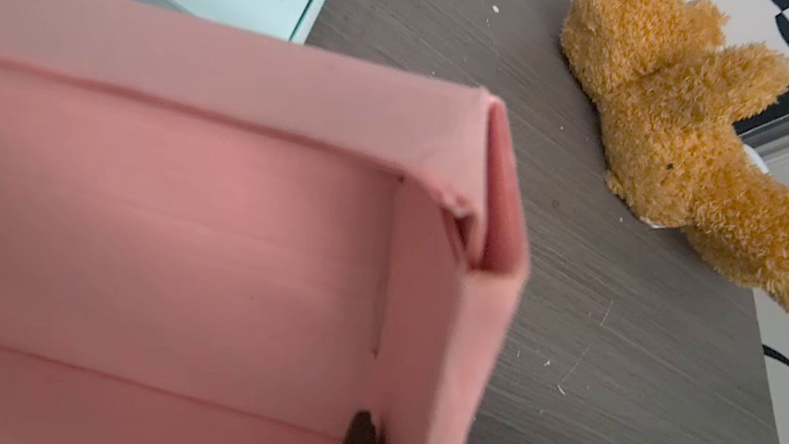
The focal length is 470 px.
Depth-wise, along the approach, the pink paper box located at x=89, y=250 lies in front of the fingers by 37 mm.
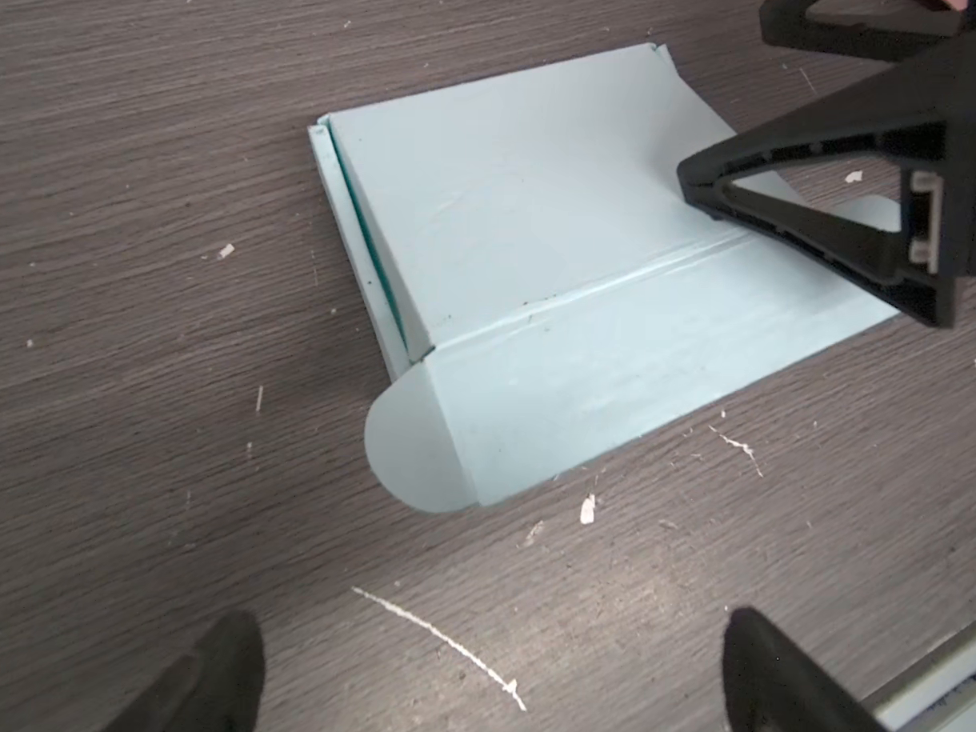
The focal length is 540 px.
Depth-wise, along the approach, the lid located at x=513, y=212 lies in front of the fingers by 115 mm.
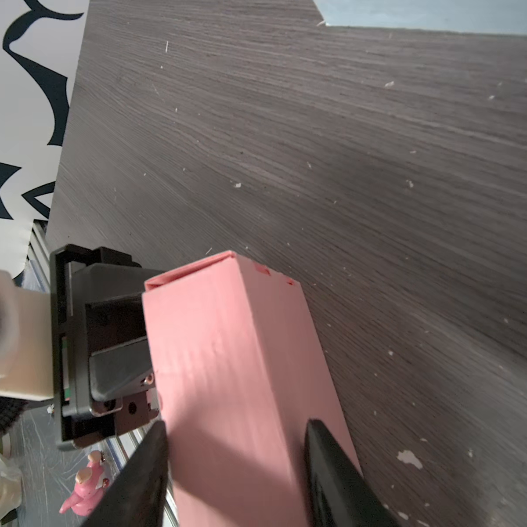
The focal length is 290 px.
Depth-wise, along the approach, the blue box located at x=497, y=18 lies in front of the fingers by 92 mm.
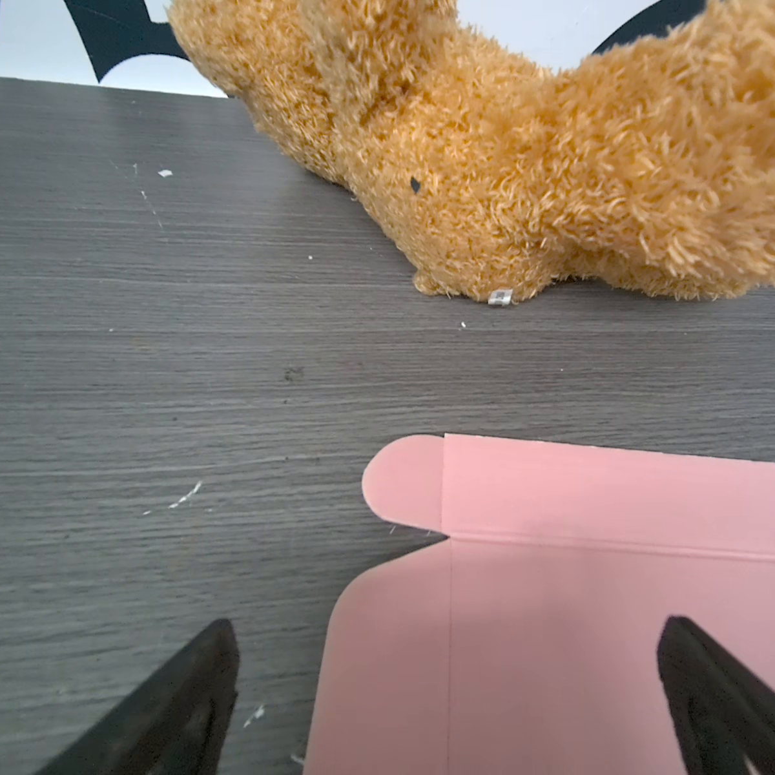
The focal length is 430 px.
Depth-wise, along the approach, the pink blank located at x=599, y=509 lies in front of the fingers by 67 mm.
